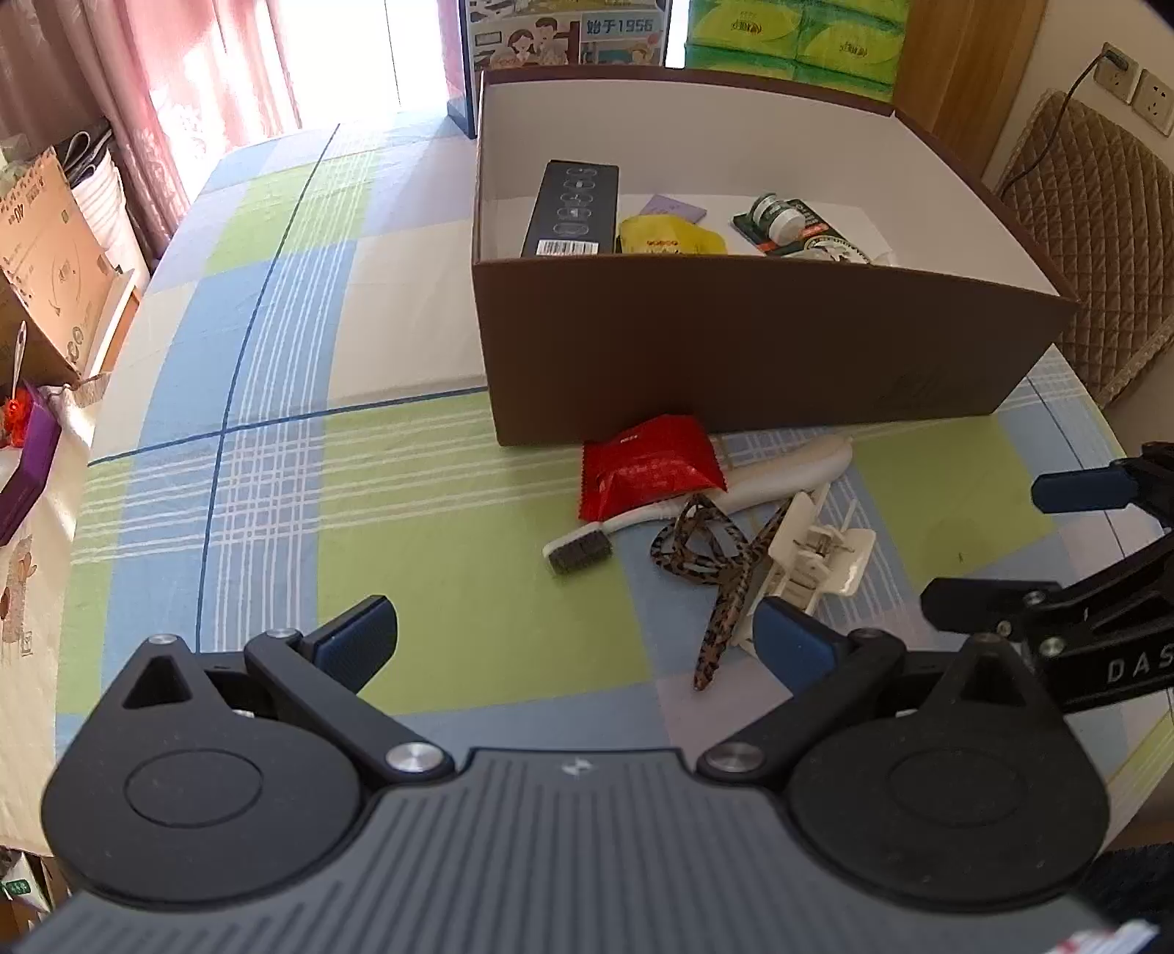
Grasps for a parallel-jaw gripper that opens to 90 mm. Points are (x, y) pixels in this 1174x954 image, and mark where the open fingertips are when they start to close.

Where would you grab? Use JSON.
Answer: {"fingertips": [[728, 217], [815, 240]]}

